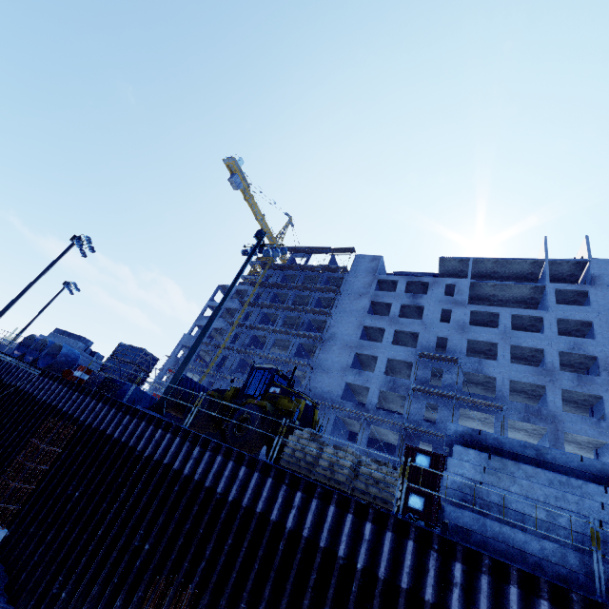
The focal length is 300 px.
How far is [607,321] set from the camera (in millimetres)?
30344

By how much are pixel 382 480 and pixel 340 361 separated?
28.8 meters

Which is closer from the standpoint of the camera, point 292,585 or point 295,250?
point 292,585

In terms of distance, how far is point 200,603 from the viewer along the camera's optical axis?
25.7ft

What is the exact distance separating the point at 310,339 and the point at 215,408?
2653 cm

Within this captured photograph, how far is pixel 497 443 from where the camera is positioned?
28.8 feet

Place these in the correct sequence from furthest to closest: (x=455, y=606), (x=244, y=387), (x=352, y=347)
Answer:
(x=352, y=347) → (x=244, y=387) → (x=455, y=606)

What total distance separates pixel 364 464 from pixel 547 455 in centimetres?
491

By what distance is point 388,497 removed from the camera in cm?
866

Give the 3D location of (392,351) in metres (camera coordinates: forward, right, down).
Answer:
(36.09, 10.43, 5.58)

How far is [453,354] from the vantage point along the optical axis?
33469 millimetres

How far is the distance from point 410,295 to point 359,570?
36.0 meters

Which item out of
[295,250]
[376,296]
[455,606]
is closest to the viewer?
[455,606]

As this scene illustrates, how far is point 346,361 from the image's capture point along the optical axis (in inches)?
1471

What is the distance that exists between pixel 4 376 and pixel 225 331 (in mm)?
33424

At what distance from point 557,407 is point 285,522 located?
30.4 meters

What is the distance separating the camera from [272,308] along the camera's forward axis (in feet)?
153

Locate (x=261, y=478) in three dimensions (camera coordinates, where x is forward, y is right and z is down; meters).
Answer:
(9.22, -1.31, 5.26)

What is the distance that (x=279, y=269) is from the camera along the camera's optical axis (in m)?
51.8

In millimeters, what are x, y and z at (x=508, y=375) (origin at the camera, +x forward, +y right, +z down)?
(30391, 20371, 7075)

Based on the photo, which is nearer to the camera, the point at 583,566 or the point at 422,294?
the point at 583,566

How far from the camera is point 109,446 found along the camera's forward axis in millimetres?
11742

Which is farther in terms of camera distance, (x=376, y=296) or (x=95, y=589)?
(x=376, y=296)
